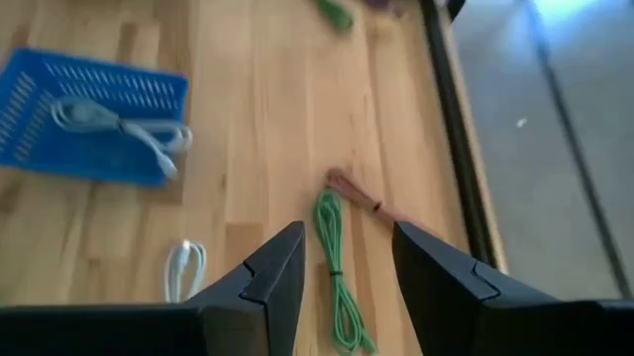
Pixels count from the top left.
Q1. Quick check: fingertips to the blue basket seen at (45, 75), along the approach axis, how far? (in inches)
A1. Looks like 9.1 inches.

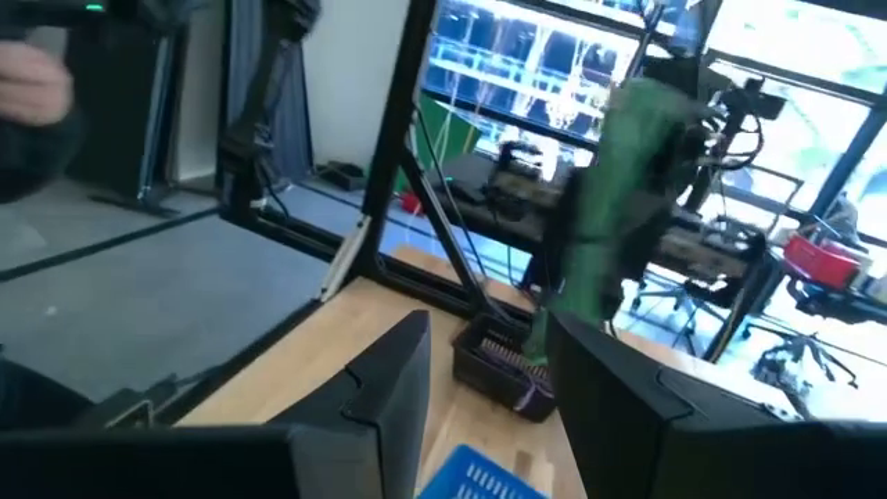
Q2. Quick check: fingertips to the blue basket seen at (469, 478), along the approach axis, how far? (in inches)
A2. Looks like 8.7 inches.

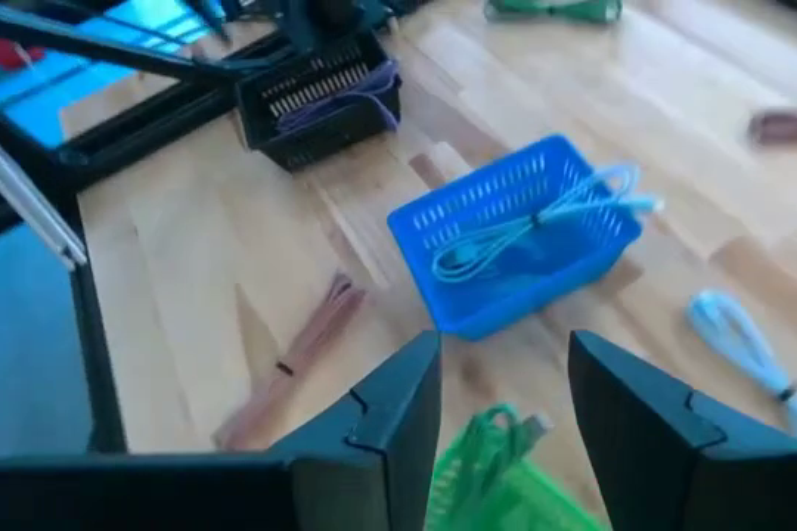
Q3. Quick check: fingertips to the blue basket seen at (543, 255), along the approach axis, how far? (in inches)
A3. Looks like 10.8 inches.

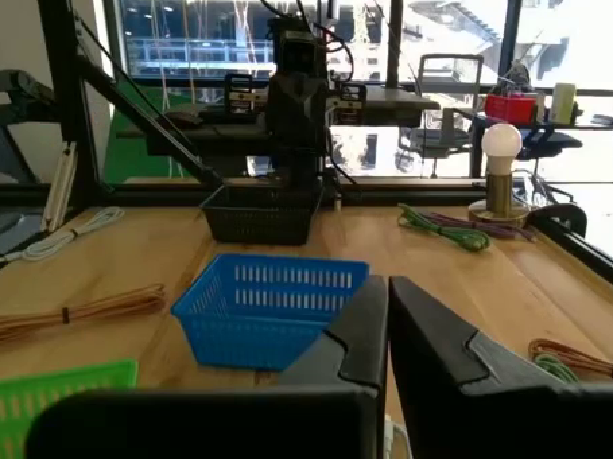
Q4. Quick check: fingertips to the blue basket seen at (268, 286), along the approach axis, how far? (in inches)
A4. Looks like 11.5 inches.

